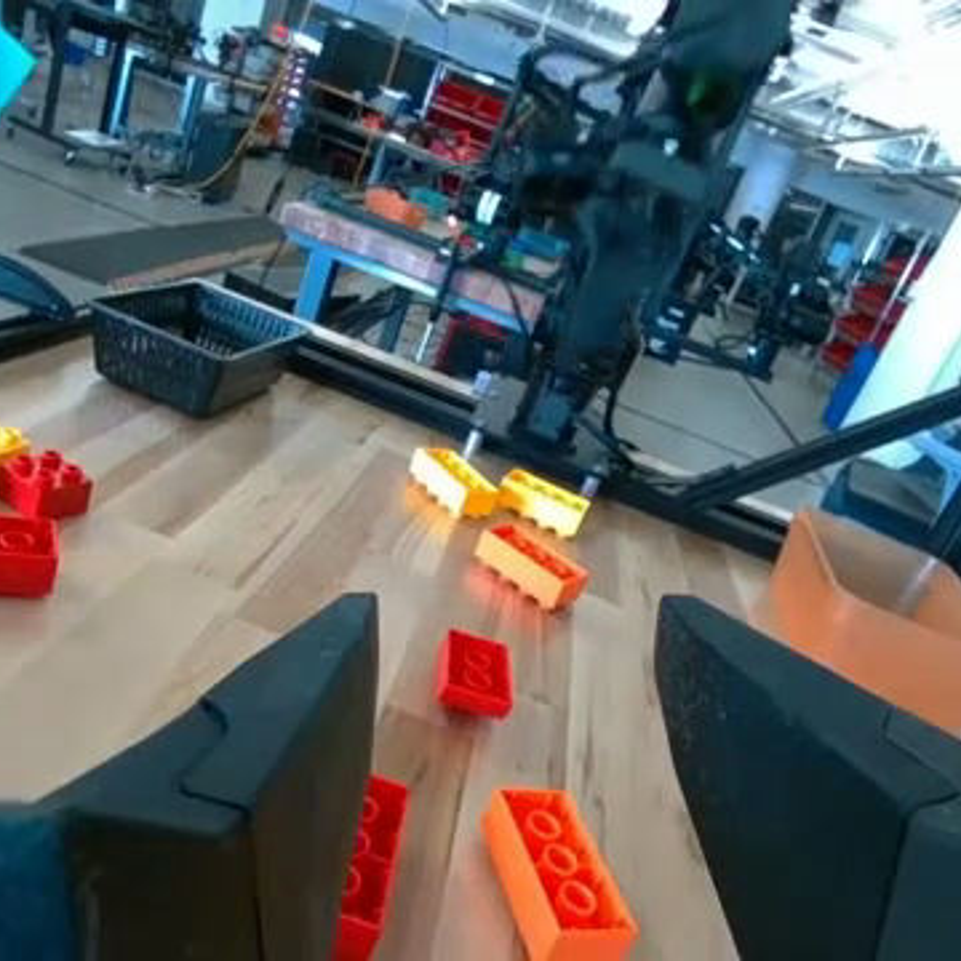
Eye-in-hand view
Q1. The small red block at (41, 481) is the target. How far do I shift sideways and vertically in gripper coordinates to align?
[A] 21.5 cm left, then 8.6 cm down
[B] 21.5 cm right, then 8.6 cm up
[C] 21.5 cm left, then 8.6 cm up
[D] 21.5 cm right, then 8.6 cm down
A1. A

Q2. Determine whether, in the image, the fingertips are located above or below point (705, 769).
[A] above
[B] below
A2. A

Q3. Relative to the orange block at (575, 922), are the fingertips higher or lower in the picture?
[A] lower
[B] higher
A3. B

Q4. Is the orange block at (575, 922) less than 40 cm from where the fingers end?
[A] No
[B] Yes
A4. B

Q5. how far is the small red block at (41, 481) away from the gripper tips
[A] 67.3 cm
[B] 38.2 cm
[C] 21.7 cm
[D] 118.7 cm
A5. B

